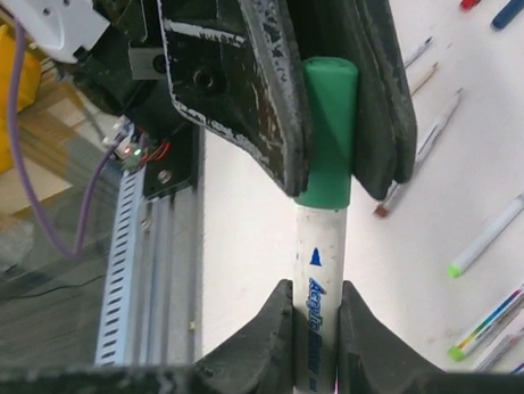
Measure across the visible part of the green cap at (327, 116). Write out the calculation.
True size ≈ 3.1 cm
Edges: (323, 208), (331, 58)
Size in the image = sqrt((331 - 323)^2 + (208 - 58)^2) = 150 px
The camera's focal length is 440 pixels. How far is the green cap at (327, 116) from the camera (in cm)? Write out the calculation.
Distance = focal length * true size / size in the image = 440 * 3.1 / 150 = 9.1 cm
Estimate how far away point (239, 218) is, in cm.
42.1
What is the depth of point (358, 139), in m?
0.090
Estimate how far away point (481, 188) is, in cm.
33.2
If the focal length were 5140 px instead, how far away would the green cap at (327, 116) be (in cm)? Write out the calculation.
Distance = focal length * true size / size in the image = 5140 * 3.1 / 150 = 106.2 cm
